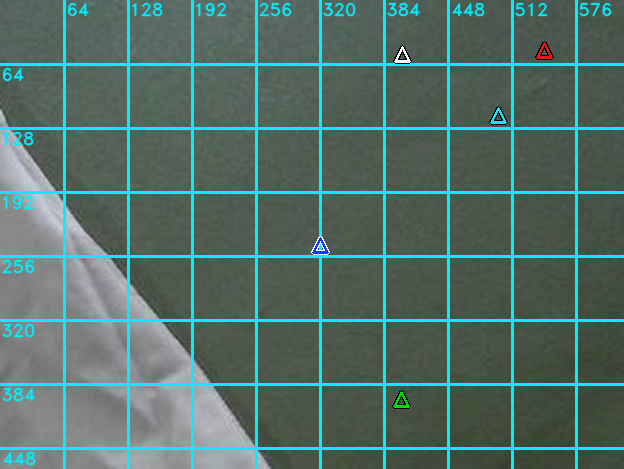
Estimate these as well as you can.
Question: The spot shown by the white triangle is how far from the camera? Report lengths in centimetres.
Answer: Estimated at 18.7 centimeters.

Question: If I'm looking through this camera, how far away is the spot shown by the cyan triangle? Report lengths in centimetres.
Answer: Roughly 18.1 centimeters from the viewpoint.

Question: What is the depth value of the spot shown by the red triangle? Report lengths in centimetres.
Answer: It's 18.3 centimeters away.

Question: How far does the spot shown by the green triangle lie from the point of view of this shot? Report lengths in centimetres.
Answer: About 16.8 centimeters.

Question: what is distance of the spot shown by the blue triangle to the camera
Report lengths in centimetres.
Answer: The depth is 17.9 centimeters.

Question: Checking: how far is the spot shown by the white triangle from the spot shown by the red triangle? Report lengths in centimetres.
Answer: Looks like 2.8 centimeters.

